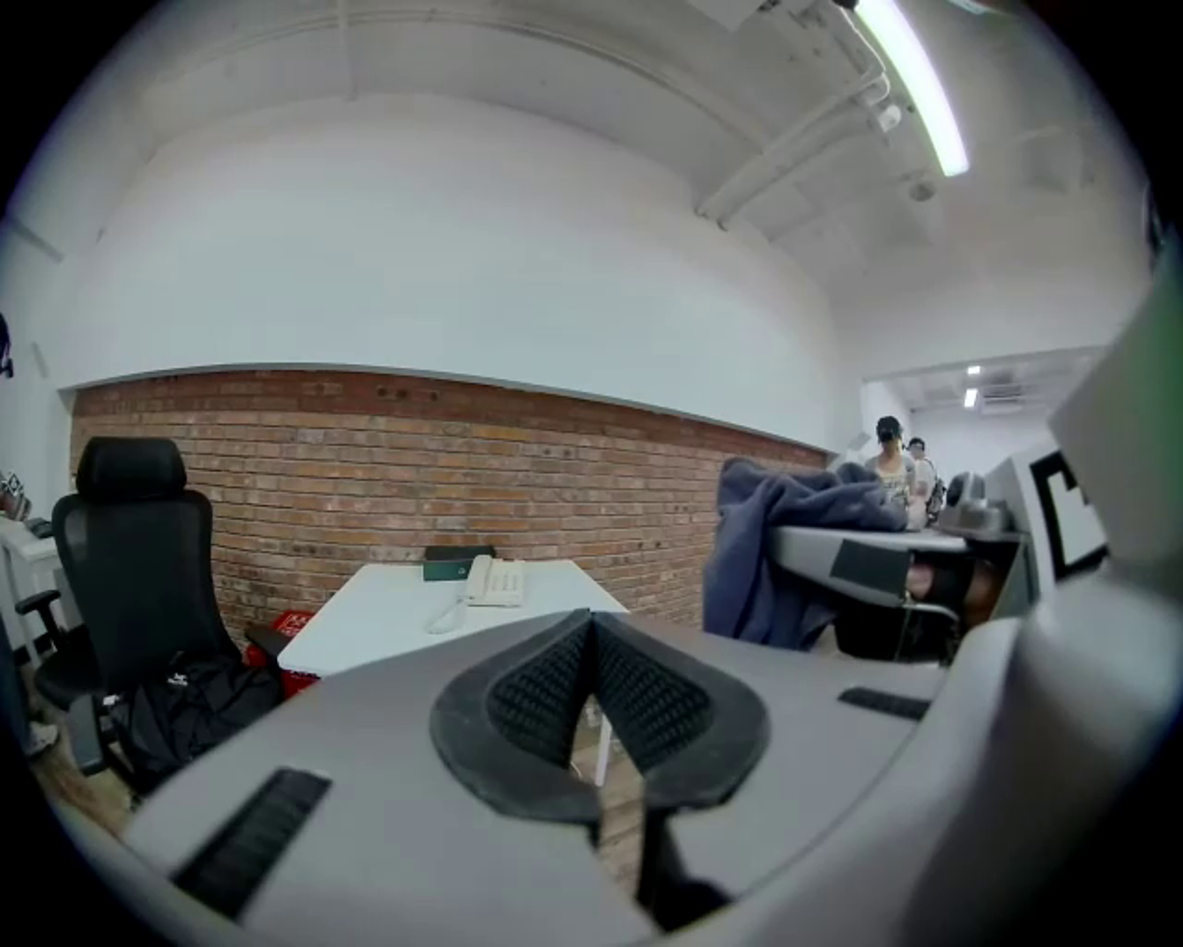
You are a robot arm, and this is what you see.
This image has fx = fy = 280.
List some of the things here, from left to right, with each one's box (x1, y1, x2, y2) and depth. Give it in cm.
dark green box: [423, 546, 495, 583], 81.6 cm
white desk telephone: [462, 555, 525, 607], 75.8 cm
blue-gray jacket: [702, 459, 906, 651], 13.1 cm

